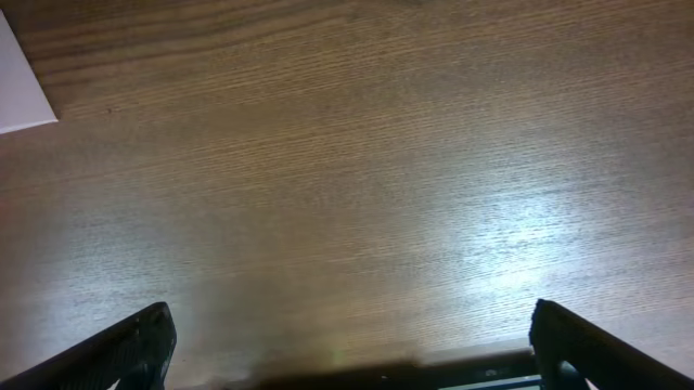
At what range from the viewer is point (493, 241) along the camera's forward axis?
11.46 inches

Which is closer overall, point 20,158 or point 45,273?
point 20,158

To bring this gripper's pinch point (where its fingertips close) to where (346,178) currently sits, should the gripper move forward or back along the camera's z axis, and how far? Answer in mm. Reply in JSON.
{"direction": "forward", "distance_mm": 180}

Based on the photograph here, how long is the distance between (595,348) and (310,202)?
0.23 meters

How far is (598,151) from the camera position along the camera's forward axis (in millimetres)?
265

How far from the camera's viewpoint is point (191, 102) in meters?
0.26

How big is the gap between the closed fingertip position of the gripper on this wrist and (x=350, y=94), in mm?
191

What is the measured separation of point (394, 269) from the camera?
0.988 ft

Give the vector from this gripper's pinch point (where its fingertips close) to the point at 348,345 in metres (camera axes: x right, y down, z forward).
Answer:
(0.005, 0.107, 0.234)

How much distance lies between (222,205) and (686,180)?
366mm

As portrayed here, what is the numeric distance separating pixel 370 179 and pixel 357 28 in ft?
0.35

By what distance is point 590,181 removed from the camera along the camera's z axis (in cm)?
27.3

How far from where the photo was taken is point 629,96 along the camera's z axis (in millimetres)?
252

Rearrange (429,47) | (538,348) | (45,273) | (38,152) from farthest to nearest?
(45,273)
(38,152)
(429,47)
(538,348)

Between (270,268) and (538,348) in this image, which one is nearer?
(538,348)

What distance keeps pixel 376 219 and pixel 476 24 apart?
0.16m

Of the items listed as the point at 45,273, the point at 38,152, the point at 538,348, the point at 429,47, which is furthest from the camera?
the point at 45,273

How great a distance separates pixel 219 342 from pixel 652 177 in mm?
394

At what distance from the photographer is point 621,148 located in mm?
264

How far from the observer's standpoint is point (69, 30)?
242mm

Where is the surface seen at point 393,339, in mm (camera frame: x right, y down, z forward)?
(46, 136, 326)

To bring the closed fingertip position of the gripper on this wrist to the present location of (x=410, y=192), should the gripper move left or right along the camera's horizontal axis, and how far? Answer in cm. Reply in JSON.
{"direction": "right", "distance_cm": 5.3}

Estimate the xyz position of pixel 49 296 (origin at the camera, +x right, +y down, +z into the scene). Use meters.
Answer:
(-0.267, 0.093, 0.316)

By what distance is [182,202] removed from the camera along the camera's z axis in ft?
0.93

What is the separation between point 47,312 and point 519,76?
17.72 inches

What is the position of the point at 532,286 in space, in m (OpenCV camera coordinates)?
(0.165, 0.081, 0.305)
